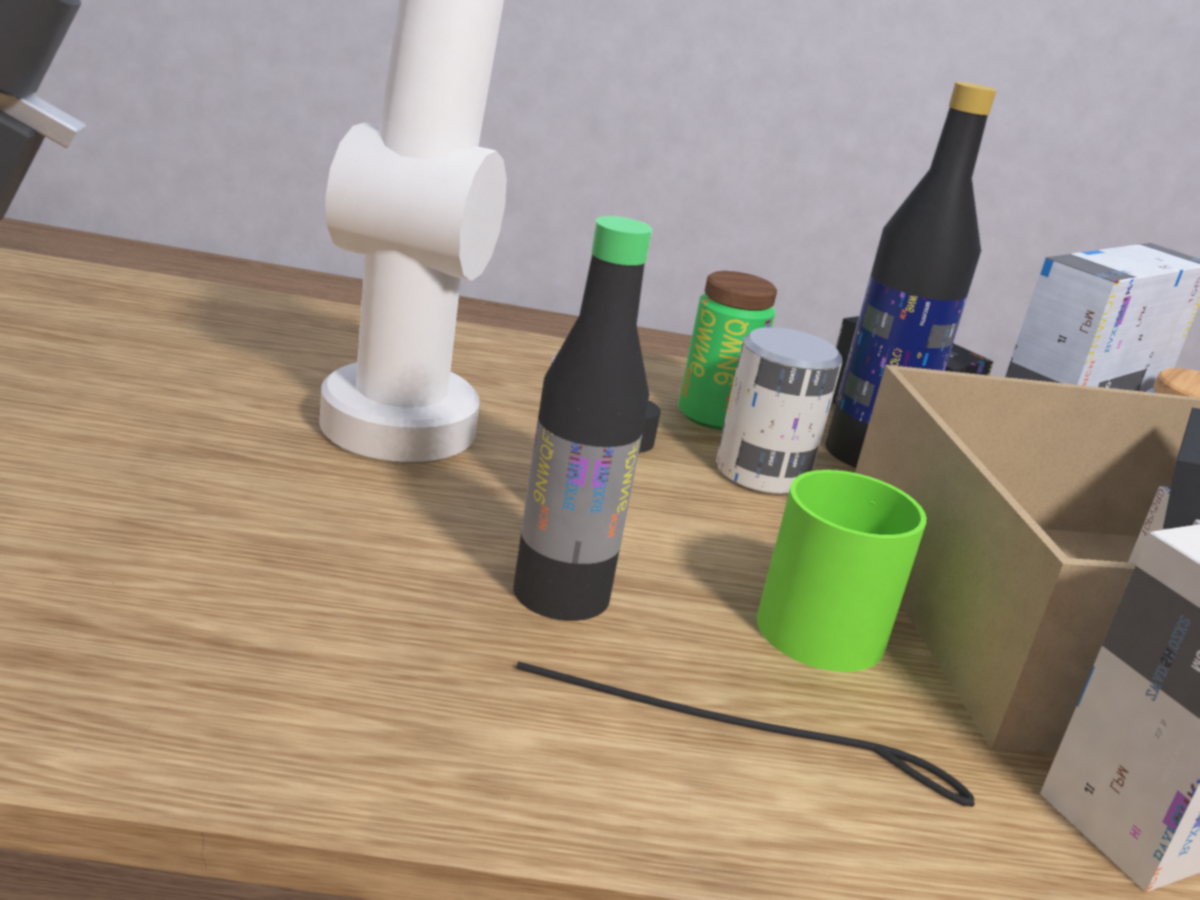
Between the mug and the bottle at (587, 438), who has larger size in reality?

The bottle.

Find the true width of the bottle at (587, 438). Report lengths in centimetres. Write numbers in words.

Six centimetres.

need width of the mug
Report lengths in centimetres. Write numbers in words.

Eight centimetres.

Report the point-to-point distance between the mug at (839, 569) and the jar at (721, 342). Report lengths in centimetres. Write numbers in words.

Thirty-two centimetres.

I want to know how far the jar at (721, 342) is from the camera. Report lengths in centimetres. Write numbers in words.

Ninety-three centimetres.

